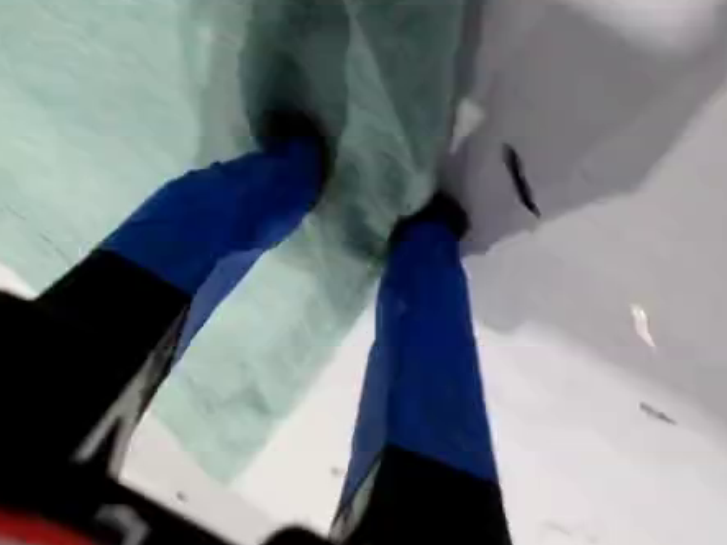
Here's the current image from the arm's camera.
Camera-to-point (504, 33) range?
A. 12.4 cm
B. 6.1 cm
A. 12.4 cm
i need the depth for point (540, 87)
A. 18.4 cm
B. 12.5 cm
B. 12.5 cm
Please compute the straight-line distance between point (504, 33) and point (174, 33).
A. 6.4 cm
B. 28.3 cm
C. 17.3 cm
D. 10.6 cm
A. 6.4 cm
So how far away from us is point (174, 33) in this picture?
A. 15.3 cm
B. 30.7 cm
A. 15.3 cm
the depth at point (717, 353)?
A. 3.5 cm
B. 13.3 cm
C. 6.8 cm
B. 13.3 cm
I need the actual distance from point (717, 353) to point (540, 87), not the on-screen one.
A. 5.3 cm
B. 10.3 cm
A. 5.3 cm
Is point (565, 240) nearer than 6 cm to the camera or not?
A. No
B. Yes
A. No
